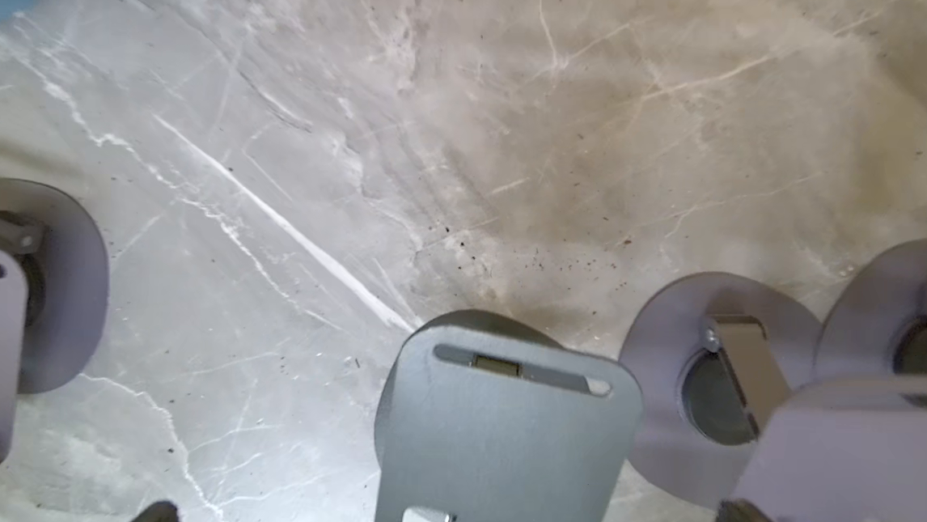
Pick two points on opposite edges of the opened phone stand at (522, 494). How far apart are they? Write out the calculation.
Physical size ≈ 6.1 cm
Edges: (376, 453), (603, 518)
Size in the image = √((603 - 376)² + (518 - 453)²) = 236 px
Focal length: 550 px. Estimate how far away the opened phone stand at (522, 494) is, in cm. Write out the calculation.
Distance from the camera = focal length × physical size / size in the image = 550 × 6.1 / 236 = 14.2 cm
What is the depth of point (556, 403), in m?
0.130
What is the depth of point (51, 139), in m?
0.226
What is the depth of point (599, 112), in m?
0.212
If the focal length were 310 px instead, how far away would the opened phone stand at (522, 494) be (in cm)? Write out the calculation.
Distance from the camera = focal length × physical size / size in the image = 310 × 6.1 / 236 = 8.0 cm
